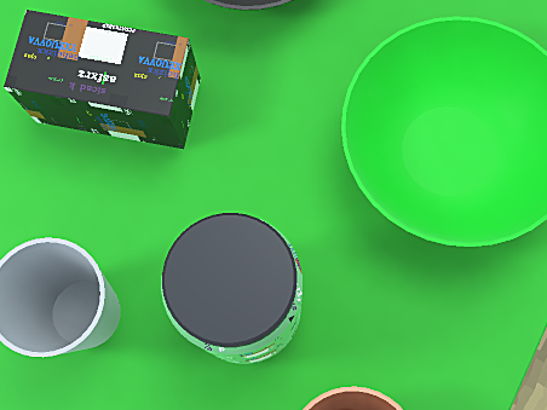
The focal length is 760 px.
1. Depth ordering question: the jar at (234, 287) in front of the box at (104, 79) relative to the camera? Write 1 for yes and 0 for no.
1
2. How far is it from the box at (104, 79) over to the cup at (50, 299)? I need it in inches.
6.9 inches
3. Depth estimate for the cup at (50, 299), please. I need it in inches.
23.4 inches
